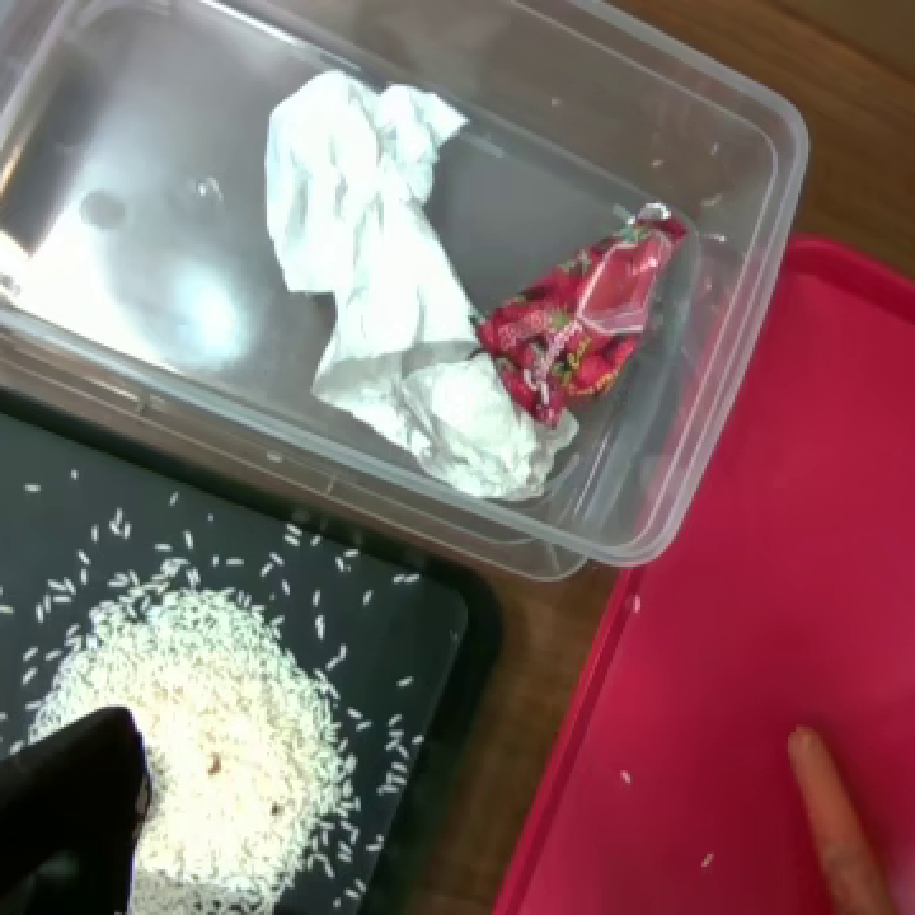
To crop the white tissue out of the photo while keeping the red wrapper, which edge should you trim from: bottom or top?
Top
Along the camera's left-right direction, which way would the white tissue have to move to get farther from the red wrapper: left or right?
Left
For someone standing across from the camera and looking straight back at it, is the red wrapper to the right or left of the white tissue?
Left
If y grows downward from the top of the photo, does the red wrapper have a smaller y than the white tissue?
No
